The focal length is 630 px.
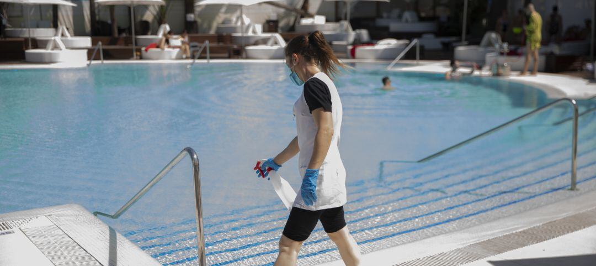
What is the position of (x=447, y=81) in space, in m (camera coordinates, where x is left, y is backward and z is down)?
(-3.60, -15.23, -1.25)

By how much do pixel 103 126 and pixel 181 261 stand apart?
5.87 meters

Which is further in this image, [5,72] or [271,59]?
[271,59]

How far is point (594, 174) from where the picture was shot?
6230 mm

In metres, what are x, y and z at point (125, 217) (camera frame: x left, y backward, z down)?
(1.38, -5.09, 0.68)

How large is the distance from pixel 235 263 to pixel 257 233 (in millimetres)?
615

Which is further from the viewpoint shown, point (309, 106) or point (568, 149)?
point (568, 149)

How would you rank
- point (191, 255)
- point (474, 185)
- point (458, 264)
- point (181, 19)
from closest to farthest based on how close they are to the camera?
1. point (458, 264)
2. point (191, 255)
3. point (474, 185)
4. point (181, 19)

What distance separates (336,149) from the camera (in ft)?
9.59

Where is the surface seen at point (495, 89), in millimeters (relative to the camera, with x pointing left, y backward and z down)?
(-4249, -13641, -939)

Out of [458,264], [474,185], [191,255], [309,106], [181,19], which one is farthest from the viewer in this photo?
[181,19]

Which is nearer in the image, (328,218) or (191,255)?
(328,218)

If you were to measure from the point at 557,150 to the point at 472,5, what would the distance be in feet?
68.3

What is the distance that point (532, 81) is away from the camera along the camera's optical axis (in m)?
13.8

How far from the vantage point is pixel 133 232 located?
4.73m

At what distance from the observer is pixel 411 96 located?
1304 cm

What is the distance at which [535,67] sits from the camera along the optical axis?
48.1 ft

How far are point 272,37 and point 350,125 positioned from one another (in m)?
13.2

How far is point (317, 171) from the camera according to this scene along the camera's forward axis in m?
2.75

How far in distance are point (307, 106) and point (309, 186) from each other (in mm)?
354

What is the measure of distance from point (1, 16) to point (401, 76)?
49.1 feet

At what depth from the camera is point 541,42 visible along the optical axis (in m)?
18.2

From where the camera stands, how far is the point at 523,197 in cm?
554
